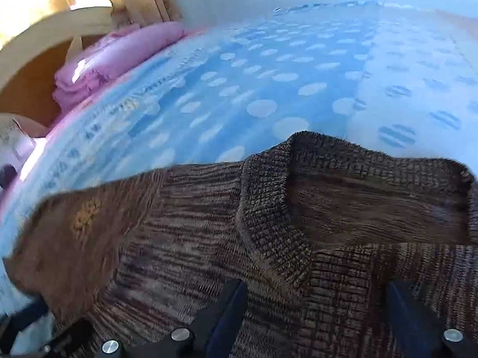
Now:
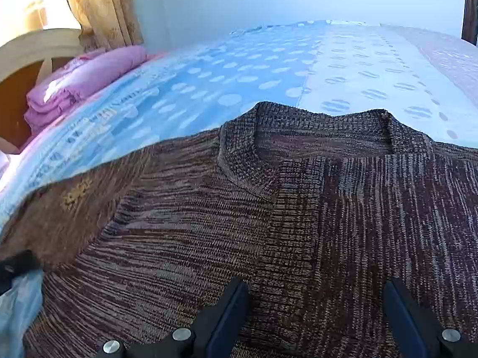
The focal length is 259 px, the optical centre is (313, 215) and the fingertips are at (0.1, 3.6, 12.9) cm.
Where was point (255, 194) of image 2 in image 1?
[280, 293]
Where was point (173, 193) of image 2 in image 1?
[180, 262]
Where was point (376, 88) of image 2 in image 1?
[447, 110]
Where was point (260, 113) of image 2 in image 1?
[297, 147]
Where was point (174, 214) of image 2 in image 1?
[180, 298]
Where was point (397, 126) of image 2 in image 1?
out of view
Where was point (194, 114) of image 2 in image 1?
[218, 123]
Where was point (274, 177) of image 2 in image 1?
[307, 266]
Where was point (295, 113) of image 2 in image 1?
[344, 150]
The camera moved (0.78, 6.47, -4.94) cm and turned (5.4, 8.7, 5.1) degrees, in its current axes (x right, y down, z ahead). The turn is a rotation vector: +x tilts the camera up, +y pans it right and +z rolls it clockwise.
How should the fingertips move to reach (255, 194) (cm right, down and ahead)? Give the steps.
In image 1: (280, 293)
Lens distortion: small
Without the rotation = (280, 293) rotated by (-5.4, -8.7, -5.1) degrees = (246, 328)
Shift in y = 328 − 194 = 134 px
Pixels from centre = 328 − 215 = 113 px
Depth = (focal length × move down − pixels from centre × move ahead) ÷ shift = (259 × 6.47 − 113 × (-4.94)) ÷ 134 = (1675.73 − (-558.22)) ÷ 134 = 2233.95 ÷ 134 = 16.7 cm
Right of the camera = (x − centre x) × depth ÷ focal length = (255 − 313) × 16.7 ÷ 259 = -3.7 cm
Down from the camera = (y − centre y) × depth ÷ focal length = (194 − 215) × 16.7 ÷ 259 = -1.4 cm
From the fingertips = (right, down, depth) − fingertips = (-3.7, -1.4, 16.7) − (0.1, 3.6, 12.9) = (-3.8, -5.0, 3.8) cm
Would the fingertips close on that exact spot? no
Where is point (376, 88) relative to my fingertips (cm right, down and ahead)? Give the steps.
In image 1: (447, 110)
Lens distortion: large, but it mostly cancels out here
Without the rotation = (447, 110) rotated by (-5.4, -8.7, -5.1) degrees = (389, 134)
Shift in y = 134 − 88 = 46 px
Pixels from centre = 134 − 215 = -81 px
Depth = (focal length × move down − pixels from centre × move ahead) ÷ shift = (259 × 6.47 − (-81) × (-4.94)) ÷ 46 = (1675.73 − 400.14) ÷ 46 = 1275.59 ÷ 46 = 27.7 cm
Right of the camera ≈ 7.6 cm
Down from the camera ≈ -15.2 cm
From the fingertips = (right, down, depth) − fingertips = (7.6, -15.2, 27.7) − (0.1, 3.6, 12.9) = (7.5, -18.8, 14.8) cm
Would the fingertips close on that exact spot? no
